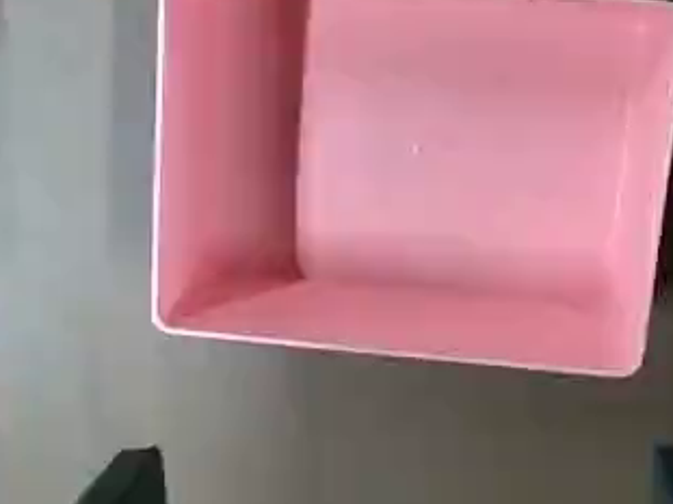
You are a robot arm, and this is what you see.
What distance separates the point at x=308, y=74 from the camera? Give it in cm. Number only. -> 61.2
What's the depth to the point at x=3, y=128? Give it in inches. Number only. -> 26.3
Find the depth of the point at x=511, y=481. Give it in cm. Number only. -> 68.0
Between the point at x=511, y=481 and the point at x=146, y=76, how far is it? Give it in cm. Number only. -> 42.4
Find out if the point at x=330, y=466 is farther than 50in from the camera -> no
